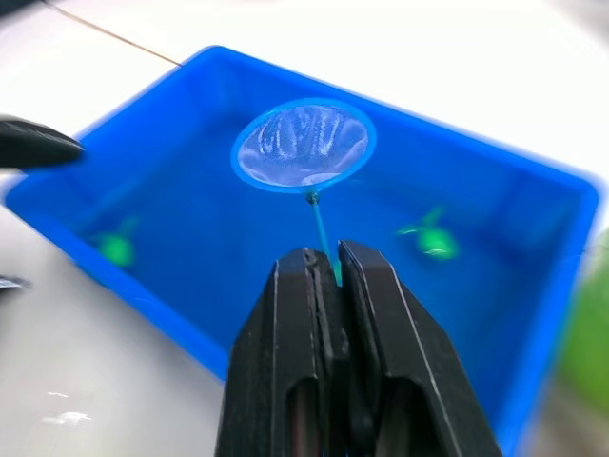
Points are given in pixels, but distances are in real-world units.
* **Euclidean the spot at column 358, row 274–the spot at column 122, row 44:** 19.5 inches.
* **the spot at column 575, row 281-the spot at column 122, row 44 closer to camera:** The spot at column 575, row 281.
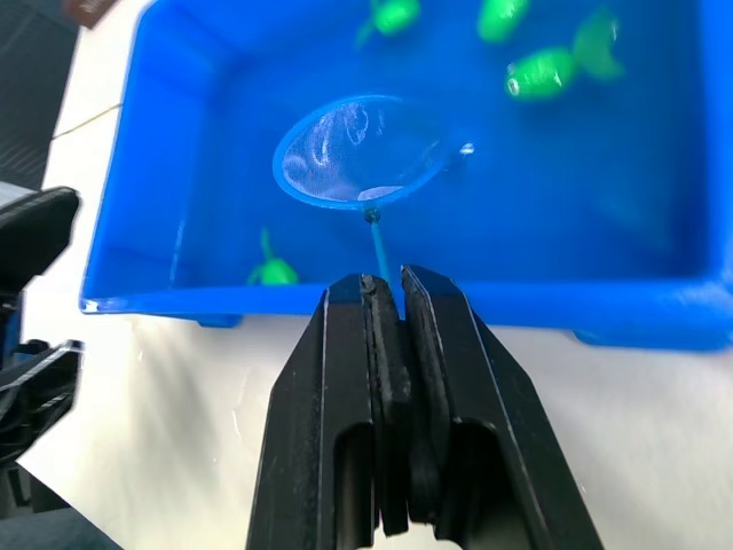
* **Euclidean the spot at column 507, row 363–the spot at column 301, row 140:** 6.3 inches.
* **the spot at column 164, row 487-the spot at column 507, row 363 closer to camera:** The spot at column 507, row 363.
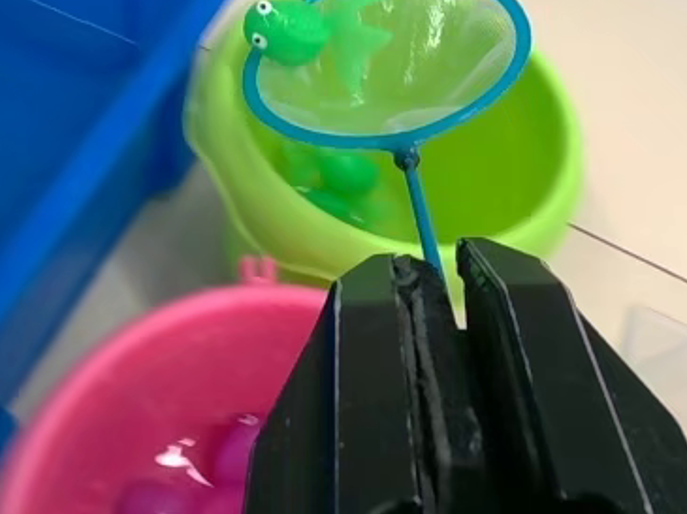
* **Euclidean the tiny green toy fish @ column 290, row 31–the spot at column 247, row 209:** 2.5 inches.
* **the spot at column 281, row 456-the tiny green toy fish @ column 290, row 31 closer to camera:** The spot at column 281, row 456.
